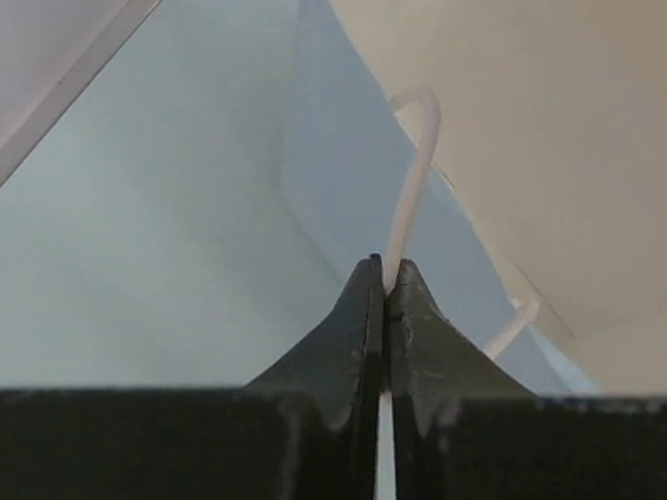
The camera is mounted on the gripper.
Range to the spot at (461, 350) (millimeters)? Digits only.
92
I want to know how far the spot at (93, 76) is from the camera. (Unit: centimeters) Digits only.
55.1
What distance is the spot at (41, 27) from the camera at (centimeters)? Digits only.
51.5
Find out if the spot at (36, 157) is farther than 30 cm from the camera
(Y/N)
Y
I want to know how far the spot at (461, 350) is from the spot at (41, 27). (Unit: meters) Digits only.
0.521
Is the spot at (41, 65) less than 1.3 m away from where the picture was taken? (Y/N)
Y
